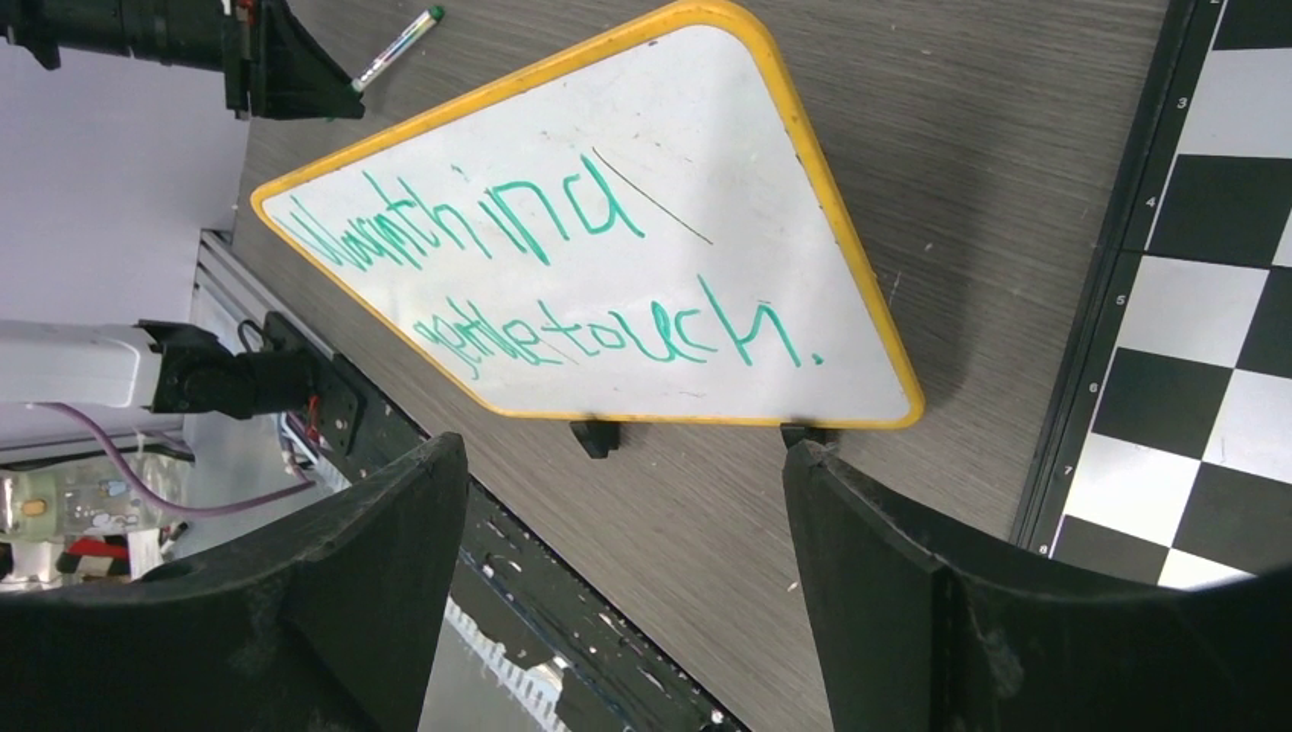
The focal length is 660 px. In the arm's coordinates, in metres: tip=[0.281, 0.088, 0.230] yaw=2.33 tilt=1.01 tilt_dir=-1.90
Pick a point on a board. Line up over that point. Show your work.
Board: pixel (590, 232)
Spot straight below the gripper: (865, 406)
Offset right in the image ≈ -0.082 m
Offset up in the image ≈ 0.072 m
Image right, in the arm's axes = (cos(yaw), sin(yaw)) = (cos(2.33), sin(2.33)) = (-0.688, 0.725)
Image up, in the arm's axes = (-sin(yaw), cos(yaw)) = (-0.725, -0.688)
Move = offset right * image right + offset up * image up = -0.082 * (-0.688, 0.725) + 0.072 * (-0.725, -0.688) = (0.004, -0.109) m
New position = tip + move = (0.281, 0.088) + (0.004, -0.109) = (0.285, -0.021) m
Length of the move = sqrt(0.004^2 + (-0.109)^2) = 0.109 m
Lined up before moving (within 0.02 m)? 0.109 >= 0.02, so no
